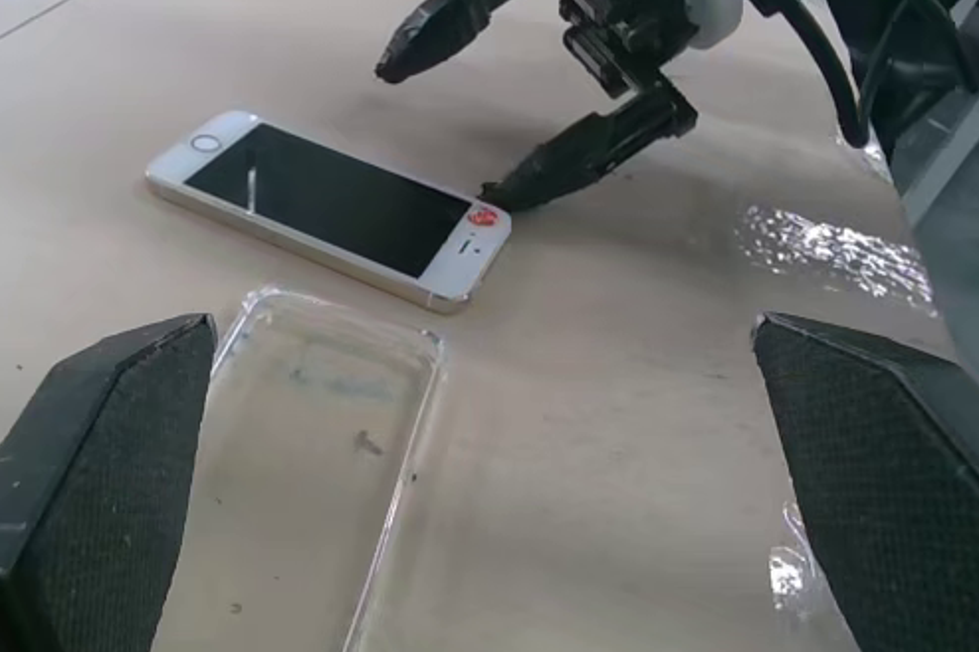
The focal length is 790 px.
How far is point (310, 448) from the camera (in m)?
0.196
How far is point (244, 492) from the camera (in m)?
0.183
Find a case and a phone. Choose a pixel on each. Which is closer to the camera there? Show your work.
Case: pixel (286, 526), depth ≈ 17.9 cm
Phone: pixel (327, 205), depth ≈ 26.4 cm
Compare the depths: 17.9 < 26.4
Closer to the camera: case
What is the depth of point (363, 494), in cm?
18.8
